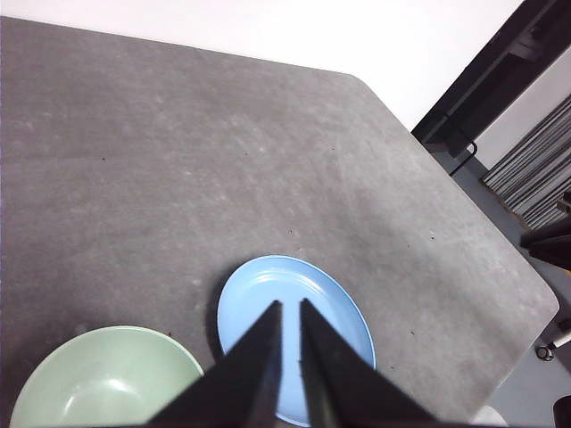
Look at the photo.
does the blue plate @ <270, 278> fall within 650 mm of gripper tips
=> Yes.
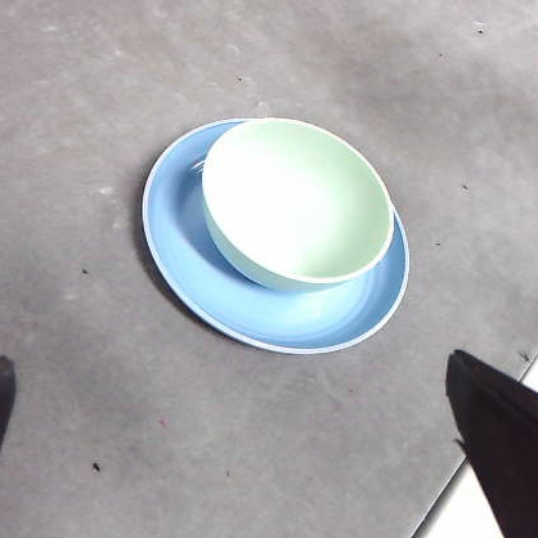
does the whole bowl @ <296, 206> fall within 200 mm of gripper tips
=> No.
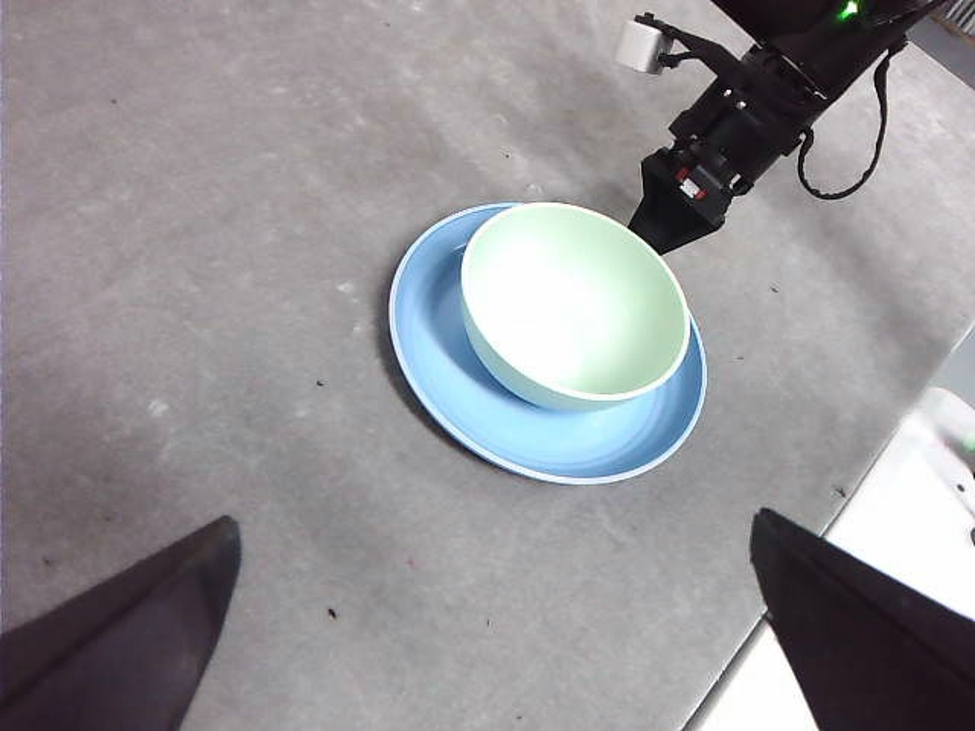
does the blue plate @ <573, 448> fall within 690 mm of gripper tips
=> Yes.
